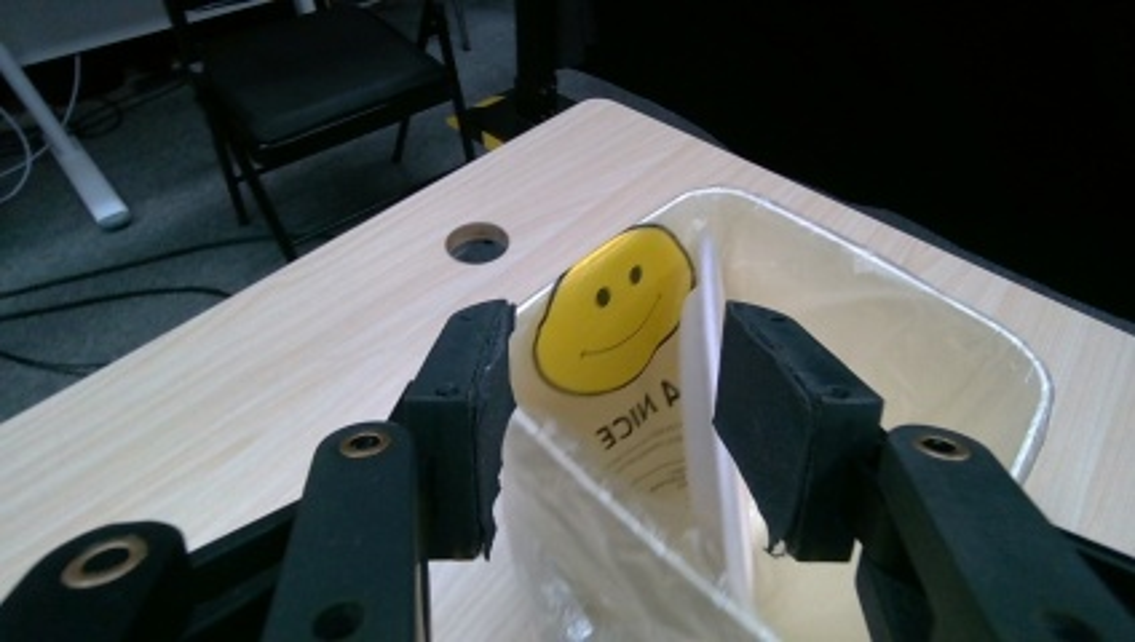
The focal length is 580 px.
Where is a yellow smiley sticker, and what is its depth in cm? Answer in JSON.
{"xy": [611, 308], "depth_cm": 24.1}
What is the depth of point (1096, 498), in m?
0.33
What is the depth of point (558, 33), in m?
1.60
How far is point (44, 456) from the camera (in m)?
0.33
